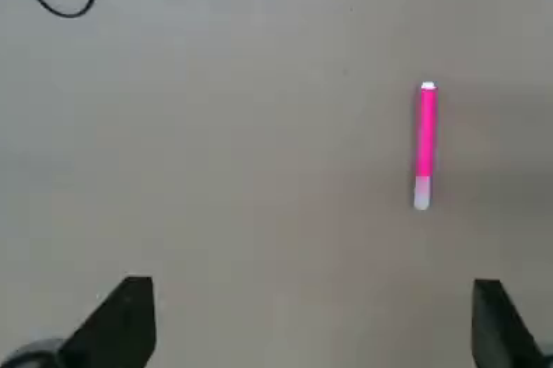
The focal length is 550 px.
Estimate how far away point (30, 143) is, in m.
0.58
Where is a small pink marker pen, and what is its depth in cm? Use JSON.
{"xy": [429, 88], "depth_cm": 54.6}
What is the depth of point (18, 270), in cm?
60.1
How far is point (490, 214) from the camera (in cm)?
57.4
